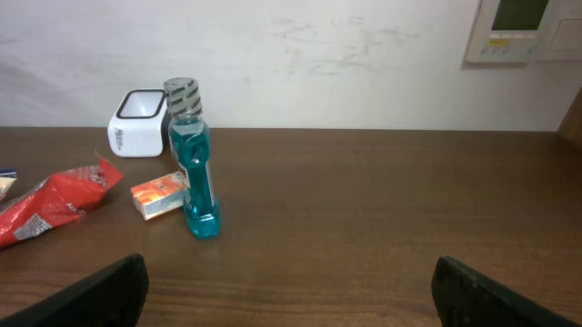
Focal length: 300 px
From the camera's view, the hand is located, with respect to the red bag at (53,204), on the right.
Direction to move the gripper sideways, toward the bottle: left.
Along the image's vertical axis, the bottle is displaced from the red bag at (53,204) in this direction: up.
